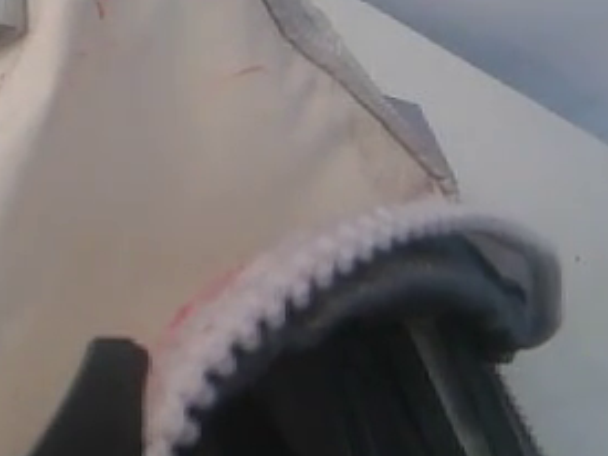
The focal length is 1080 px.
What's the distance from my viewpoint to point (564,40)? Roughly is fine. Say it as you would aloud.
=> seventy-three centimetres
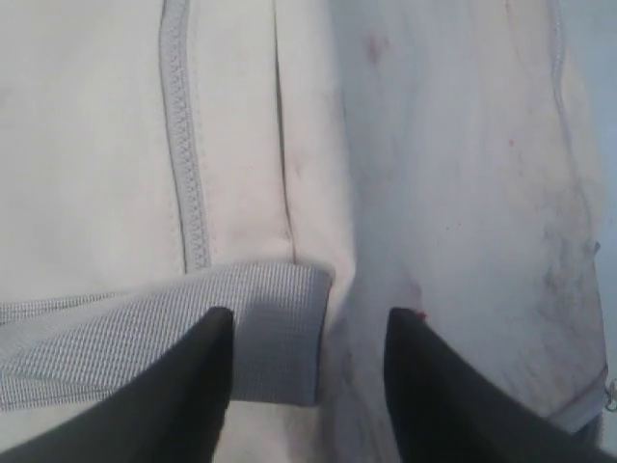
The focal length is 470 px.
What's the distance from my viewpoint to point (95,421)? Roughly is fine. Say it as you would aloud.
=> seven centimetres
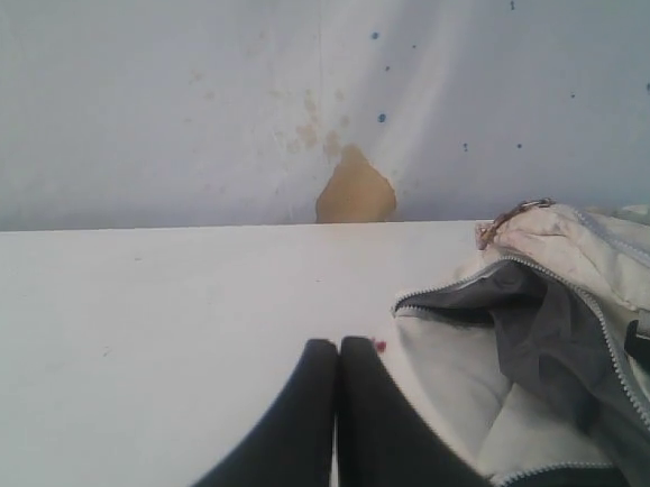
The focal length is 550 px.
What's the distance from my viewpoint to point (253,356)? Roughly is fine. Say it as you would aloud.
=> forty-nine centimetres
